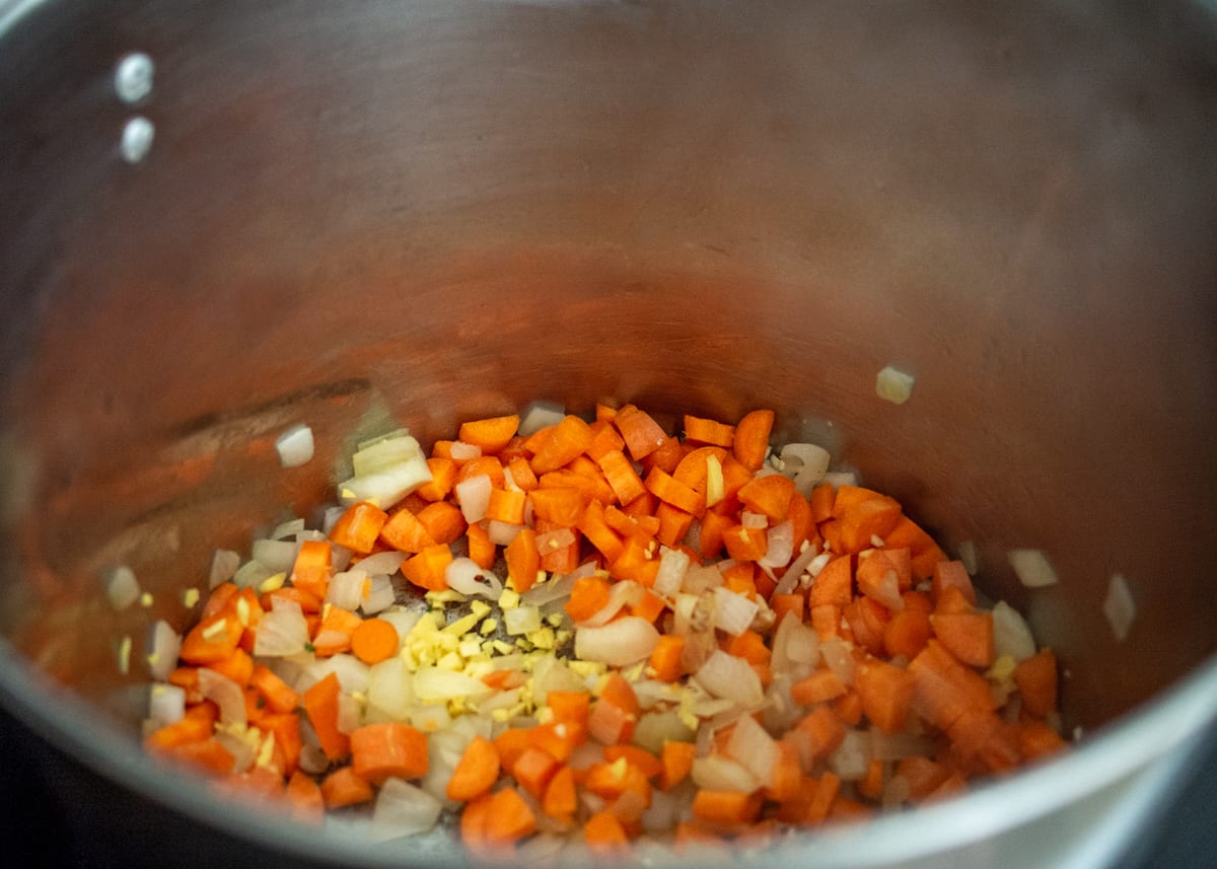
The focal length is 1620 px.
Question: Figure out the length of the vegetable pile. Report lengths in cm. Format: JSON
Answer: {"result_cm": 23.6}

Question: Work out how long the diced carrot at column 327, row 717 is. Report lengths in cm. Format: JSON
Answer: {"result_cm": 2.1}

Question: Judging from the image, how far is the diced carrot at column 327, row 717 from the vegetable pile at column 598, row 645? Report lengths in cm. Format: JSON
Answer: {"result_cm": 7.3}

